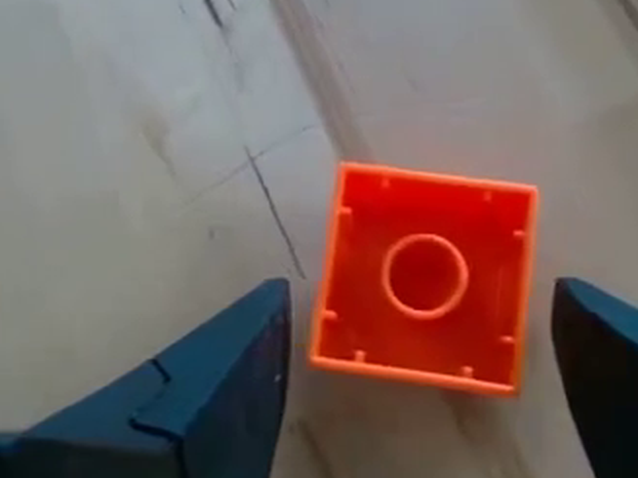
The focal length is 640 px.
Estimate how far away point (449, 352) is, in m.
0.098
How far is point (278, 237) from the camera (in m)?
0.126
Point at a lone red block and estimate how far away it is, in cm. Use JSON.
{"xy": [426, 278], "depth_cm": 10.1}
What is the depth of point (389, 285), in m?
0.100
